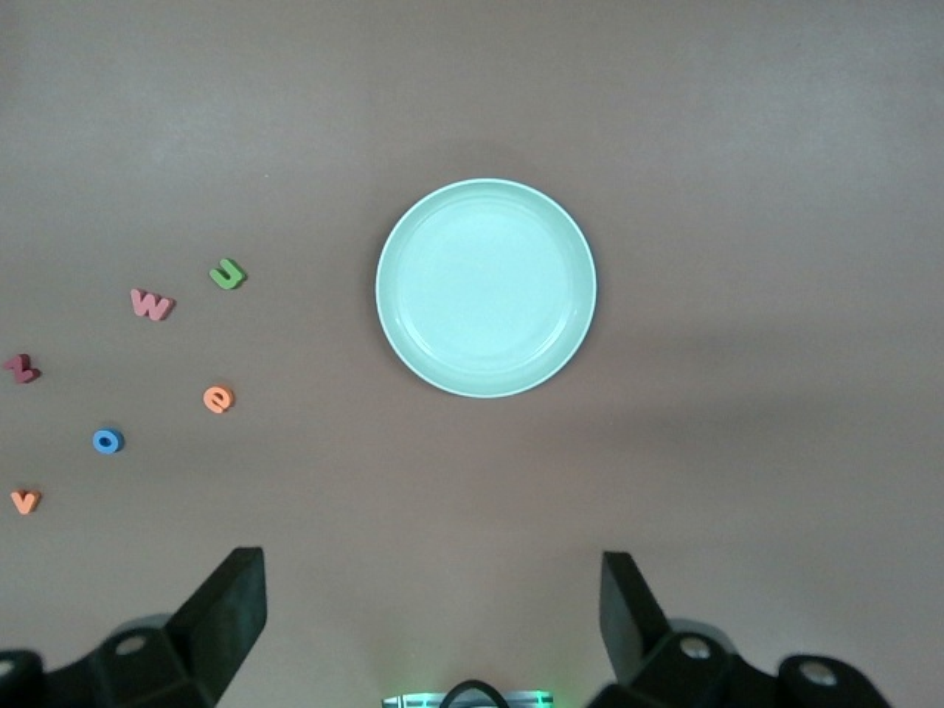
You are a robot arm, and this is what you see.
Q: How far left/right must the TCP travel to sit in line with the green plate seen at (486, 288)? Report lengths in mm.
A: 24 mm to the right
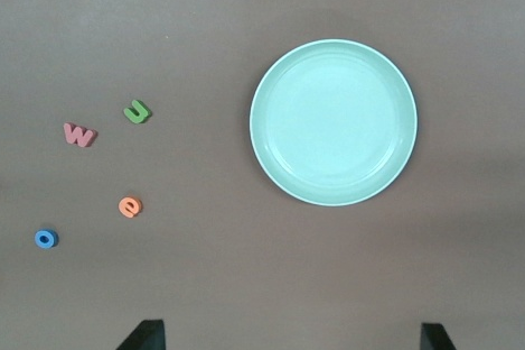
Q: How far left/right must the TCP travel to sit in line with the pale green plate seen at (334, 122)? Report lengths in mm.
A: 25 mm to the right
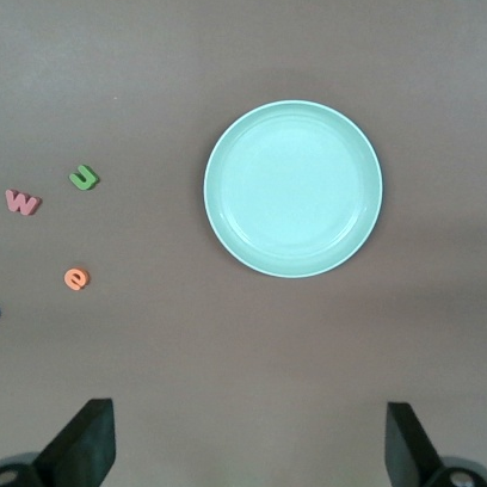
Q: How far left/right must the TCP travel to sit in line with the green plate seen at (294, 189)? Report lengths in mm.
A: 25 mm to the right
